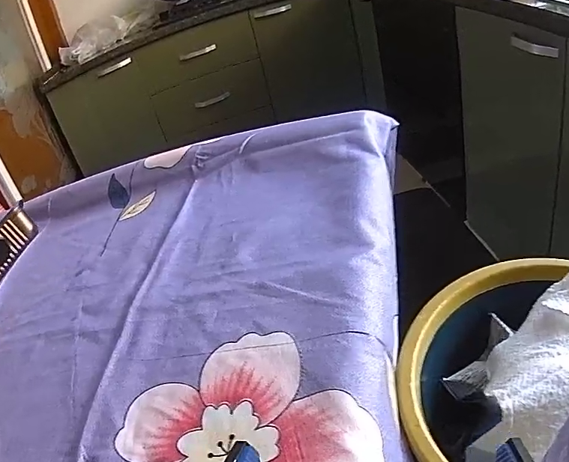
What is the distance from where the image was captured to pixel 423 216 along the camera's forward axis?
58.64 inches

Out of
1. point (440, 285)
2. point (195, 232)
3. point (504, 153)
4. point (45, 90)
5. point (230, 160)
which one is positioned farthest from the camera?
point (45, 90)

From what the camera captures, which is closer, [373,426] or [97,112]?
[373,426]

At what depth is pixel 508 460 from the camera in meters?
0.093

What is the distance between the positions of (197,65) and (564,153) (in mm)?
1463

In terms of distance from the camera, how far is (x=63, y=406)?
0.298 meters

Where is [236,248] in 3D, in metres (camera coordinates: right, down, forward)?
(-0.040, 0.013, 0.383)

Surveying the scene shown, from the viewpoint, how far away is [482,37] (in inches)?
34.84

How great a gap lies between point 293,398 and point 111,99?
1.833m

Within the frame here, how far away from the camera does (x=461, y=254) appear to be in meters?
1.284

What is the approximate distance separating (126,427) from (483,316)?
0.938 feet

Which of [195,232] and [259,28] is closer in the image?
[195,232]

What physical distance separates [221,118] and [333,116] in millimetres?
1504

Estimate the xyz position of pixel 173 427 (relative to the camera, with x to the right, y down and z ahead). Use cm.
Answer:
(-7.1, 11.3, 25.6)

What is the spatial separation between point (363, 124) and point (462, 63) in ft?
2.348

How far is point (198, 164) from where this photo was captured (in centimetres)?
51.8

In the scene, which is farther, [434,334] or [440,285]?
[440,285]

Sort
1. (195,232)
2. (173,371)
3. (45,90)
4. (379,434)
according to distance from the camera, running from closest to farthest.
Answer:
(379,434) → (173,371) → (195,232) → (45,90)

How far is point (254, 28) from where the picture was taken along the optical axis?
174.9 cm

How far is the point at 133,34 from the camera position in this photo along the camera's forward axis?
185.7cm

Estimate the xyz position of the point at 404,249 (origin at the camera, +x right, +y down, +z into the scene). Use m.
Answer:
(0.362, 0.053, 1.377)

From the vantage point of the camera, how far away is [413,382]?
0.283m

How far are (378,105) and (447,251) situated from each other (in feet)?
2.599
